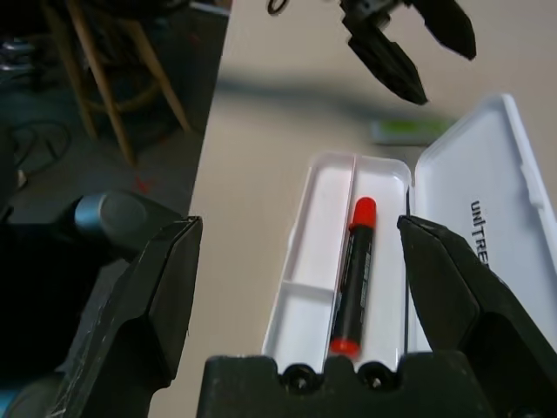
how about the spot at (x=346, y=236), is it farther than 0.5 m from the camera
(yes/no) no
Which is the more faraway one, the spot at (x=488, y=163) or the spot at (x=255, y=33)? the spot at (x=255, y=33)
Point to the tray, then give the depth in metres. (x=305, y=261), 0.25 m
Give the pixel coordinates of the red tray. not in this picture
